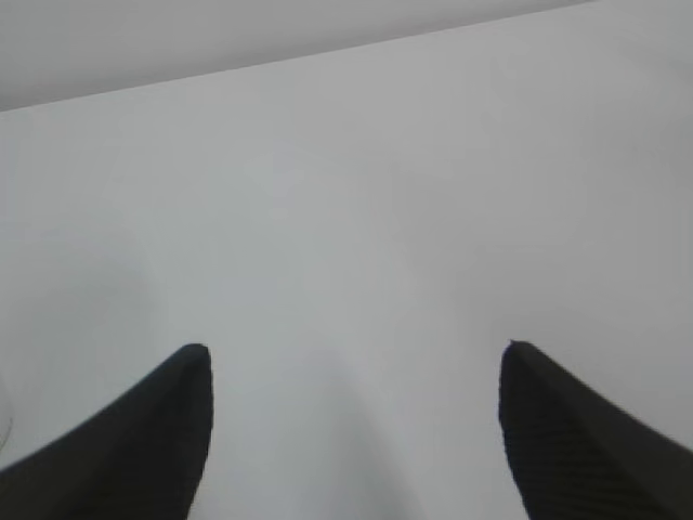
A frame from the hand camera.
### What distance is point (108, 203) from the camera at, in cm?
28.8 centimetres

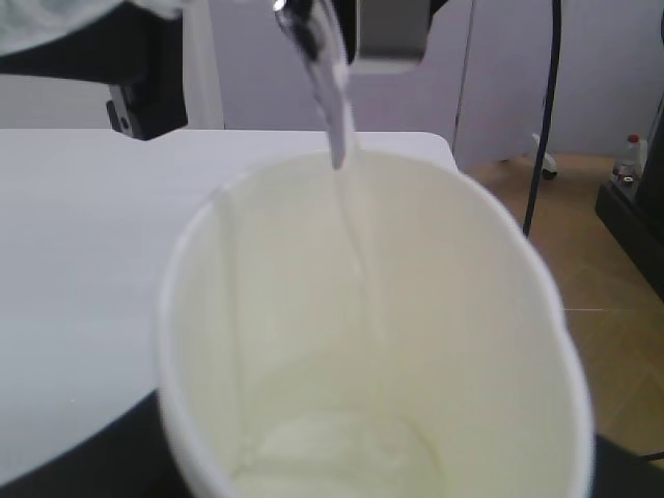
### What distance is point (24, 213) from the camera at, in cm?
40.7 centimetres

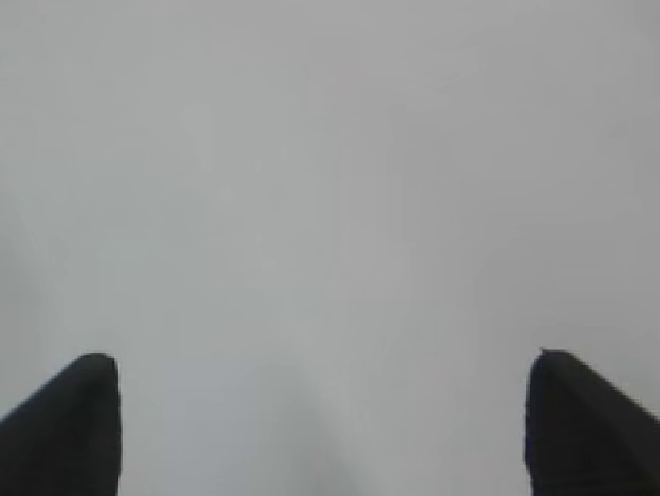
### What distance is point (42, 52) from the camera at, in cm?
33.9 centimetres

